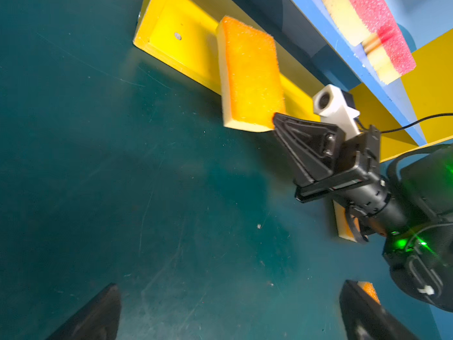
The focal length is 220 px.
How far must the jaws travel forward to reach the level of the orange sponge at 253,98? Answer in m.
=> approximately 0.164 meters
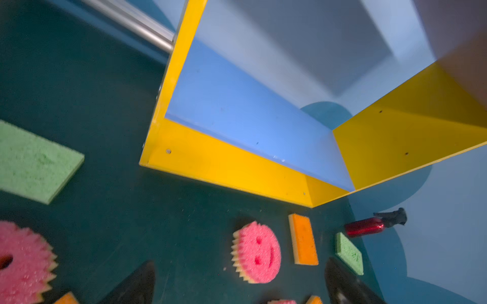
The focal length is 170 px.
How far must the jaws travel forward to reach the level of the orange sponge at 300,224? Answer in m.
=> approximately 0.281 meters
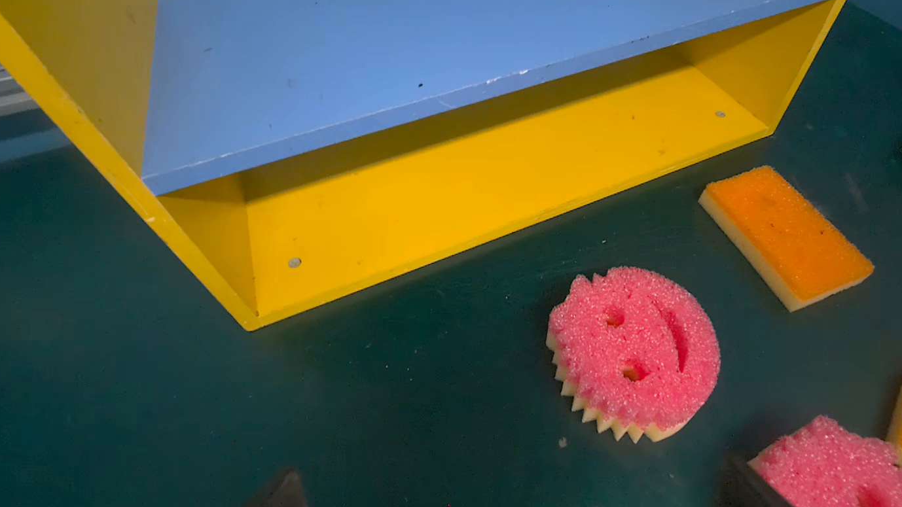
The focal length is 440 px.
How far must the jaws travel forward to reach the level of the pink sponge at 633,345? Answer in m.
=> approximately 0.152 meters
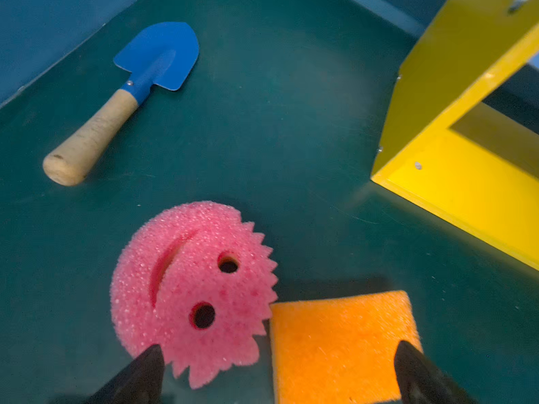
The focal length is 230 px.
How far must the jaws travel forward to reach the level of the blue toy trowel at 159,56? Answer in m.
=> approximately 0.216 meters
